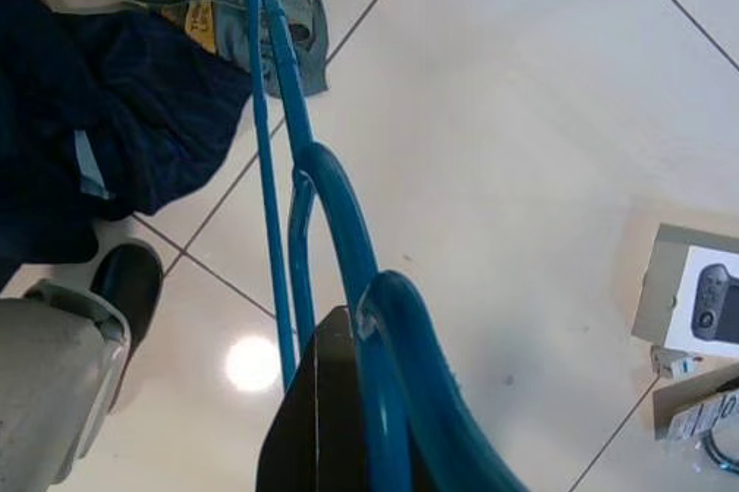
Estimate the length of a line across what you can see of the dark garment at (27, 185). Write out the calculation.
Real size ≈ 27.5 cm
Edges: (0, 288), (73, 17)
Apparent size = √((73 - 0)² + (288 - 17)²) = 281 px
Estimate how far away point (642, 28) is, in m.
0.69
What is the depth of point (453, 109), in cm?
66.5
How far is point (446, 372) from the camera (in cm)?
6.3
